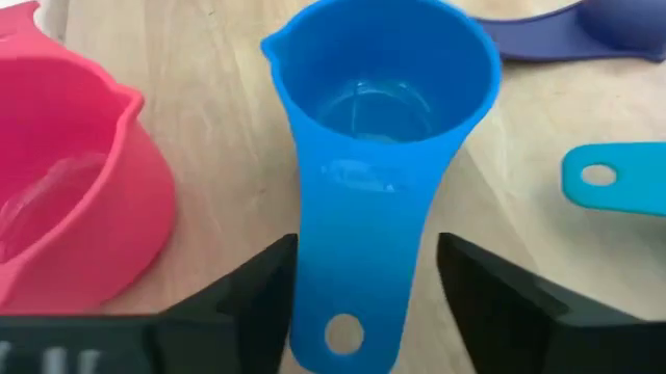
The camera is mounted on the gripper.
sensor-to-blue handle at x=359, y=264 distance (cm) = 8.2
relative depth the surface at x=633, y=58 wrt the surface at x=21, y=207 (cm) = 4.5
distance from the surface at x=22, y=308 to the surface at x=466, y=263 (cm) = 11.3
